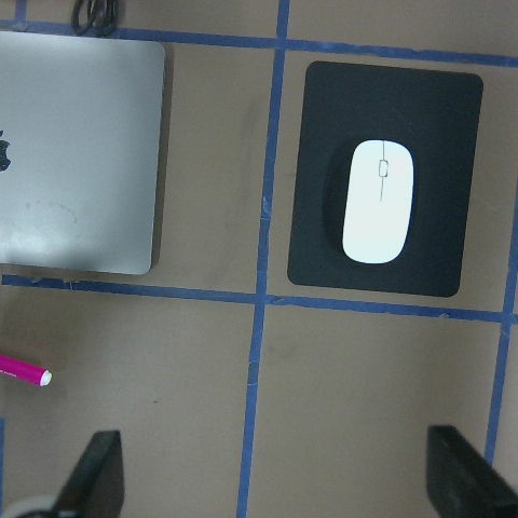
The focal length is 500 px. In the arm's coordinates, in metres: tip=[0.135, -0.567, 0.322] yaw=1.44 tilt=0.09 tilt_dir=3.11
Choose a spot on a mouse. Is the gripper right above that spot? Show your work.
Mouse: at (381, 167)
Where the gripper would land: (251, 312)
Offset right in the image ≈ 0.120 m
Offset up in the image ≈ 0.132 m
Image right, in the arm's axes = (cos(yaw), sin(yaw)) = (cos(1.44), sin(1.44)) = (0.130, 0.991)
Image up, in the arm's axes = (-sin(yaw), cos(yaw)) = (-0.991, 0.130)
Move = offset right · image right + offset up · image up = 0.120 · (0.130, 0.991) + 0.132 · (-0.991, 0.130) = (-0.115, 0.136) m
Goal = tip + move = (0.135, -0.567) + (-0.115, 0.136) = (0.020, -0.431) m
Length of the move = √((-0.115)² + 0.136²) = 0.178 m
Lined up (within 0.02 m)? 0.178 ≥ 0.02, so no
